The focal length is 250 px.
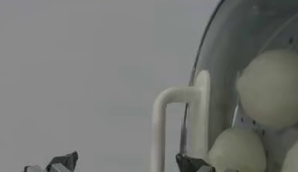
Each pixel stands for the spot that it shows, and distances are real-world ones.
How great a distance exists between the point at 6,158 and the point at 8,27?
11.35 inches

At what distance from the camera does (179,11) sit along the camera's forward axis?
1.949 feet

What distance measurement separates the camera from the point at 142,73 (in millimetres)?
570

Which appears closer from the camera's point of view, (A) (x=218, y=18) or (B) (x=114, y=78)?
(A) (x=218, y=18)

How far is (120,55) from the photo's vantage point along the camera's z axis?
0.57 meters

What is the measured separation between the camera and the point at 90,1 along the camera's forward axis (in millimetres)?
565

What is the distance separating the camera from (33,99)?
20.89 inches

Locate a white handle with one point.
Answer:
(159,132)

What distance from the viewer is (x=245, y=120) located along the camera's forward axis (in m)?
0.34

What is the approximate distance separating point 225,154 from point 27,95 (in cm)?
42.9

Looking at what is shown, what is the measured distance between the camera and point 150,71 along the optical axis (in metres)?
0.57

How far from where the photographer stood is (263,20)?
271 millimetres

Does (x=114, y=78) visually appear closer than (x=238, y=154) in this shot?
No

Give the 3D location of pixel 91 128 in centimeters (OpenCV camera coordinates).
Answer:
(-12.8, 9.4, 54.5)

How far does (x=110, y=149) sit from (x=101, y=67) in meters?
0.18

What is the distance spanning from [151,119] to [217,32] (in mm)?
313

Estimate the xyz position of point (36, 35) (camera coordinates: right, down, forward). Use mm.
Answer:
(-250, -112, 543)

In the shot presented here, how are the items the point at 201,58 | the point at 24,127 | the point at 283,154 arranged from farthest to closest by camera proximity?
the point at 24,127, the point at 201,58, the point at 283,154
